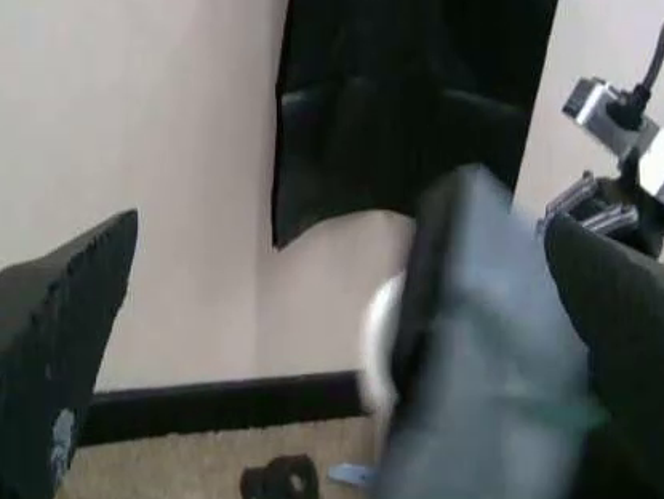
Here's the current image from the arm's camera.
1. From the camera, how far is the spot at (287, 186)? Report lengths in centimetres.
It's about 48.6 cm away.
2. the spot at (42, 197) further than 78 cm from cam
No
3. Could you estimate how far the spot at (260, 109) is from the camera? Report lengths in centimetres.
52.0 cm, roughly.
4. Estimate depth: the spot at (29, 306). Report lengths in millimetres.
It's roughly 84 mm from the lens.
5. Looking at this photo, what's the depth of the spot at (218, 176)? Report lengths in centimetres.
The spot at (218, 176) sits about 52.7 cm away.
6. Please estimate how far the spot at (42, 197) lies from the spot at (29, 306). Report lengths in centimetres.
I get 45.2 cm.
